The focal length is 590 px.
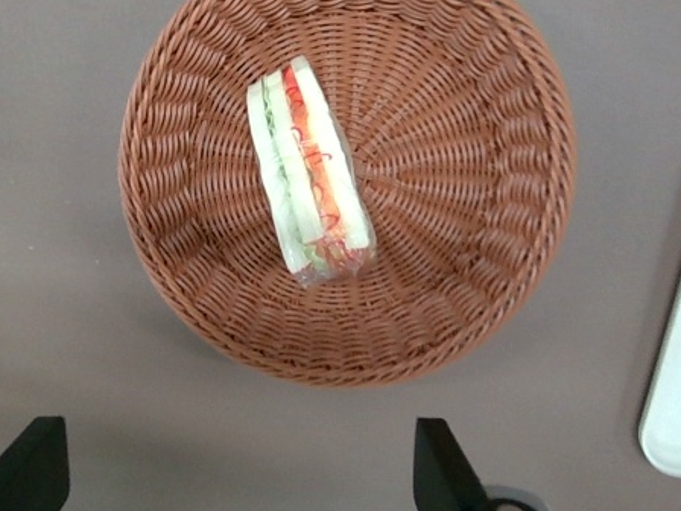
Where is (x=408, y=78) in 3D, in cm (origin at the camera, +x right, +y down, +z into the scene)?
(4.6, -12.2, 40.6)

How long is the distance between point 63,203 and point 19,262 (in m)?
0.062

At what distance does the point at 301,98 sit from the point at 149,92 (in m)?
0.097

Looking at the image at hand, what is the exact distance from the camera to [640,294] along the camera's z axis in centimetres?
46.2

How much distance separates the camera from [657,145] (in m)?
0.437

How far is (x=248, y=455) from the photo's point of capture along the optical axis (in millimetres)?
487

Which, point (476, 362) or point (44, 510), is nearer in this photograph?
point (44, 510)

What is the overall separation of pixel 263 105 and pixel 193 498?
1.095ft

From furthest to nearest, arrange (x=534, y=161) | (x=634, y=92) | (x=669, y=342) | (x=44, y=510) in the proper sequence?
1. (x=669, y=342)
2. (x=634, y=92)
3. (x=534, y=161)
4. (x=44, y=510)

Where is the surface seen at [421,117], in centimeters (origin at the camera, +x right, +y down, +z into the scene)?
(5.5, -9.5, 40.9)

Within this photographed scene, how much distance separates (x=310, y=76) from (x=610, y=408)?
1.131 feet

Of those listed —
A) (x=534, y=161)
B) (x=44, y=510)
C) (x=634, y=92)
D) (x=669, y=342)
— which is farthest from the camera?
(x=669, y=342)

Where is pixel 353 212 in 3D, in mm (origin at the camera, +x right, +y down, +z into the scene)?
(6, -24, 323)

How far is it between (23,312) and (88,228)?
9.1cm

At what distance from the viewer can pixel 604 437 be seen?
48.8 centimetres

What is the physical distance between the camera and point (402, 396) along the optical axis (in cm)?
47.7

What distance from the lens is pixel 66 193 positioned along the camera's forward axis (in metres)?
0.434

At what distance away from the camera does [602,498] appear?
501 millimetres

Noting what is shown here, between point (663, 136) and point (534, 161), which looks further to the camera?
point (663, 136)

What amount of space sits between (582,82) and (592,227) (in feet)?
0.343

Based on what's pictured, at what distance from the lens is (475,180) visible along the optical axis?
1.391 ft

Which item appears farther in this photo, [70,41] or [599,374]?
[599,374]

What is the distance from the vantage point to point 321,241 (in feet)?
1.042
